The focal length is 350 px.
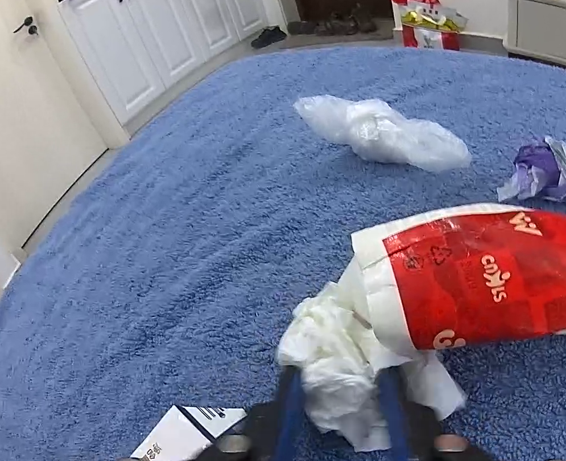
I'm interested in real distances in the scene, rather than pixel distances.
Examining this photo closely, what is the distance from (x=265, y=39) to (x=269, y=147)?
2439 mm

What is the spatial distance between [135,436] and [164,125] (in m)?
0.31

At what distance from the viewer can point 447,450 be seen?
61 mm

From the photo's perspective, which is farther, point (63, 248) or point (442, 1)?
point (442, 1)

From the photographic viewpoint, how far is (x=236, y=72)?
1.318 ft

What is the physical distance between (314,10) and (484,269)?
2804 millimetres

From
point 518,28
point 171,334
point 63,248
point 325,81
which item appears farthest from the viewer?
point 518,28

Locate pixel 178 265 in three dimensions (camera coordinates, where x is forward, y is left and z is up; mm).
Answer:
(191, 59, -18)

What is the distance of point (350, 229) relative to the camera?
166mm

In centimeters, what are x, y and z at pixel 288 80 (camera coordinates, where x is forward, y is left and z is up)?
(32.9, -0.1, 15.0)

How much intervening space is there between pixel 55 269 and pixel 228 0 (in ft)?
8.05

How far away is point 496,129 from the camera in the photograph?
7.39 inches

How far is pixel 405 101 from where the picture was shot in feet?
0.78

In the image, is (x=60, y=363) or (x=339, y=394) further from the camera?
(x=60, y=363)

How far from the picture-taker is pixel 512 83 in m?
0.22

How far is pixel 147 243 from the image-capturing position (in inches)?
8.55

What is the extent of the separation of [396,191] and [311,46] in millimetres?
2140

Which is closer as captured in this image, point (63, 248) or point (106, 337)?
point (106, 337)

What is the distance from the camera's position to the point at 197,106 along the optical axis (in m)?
0.36

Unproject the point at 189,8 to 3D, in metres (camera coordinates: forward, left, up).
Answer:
(1.844, 0.641, 1.407)

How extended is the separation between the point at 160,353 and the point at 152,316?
24mm

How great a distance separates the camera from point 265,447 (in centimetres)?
7.2

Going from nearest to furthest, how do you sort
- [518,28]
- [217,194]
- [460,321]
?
[460,321] < [217,194] < [518,28]
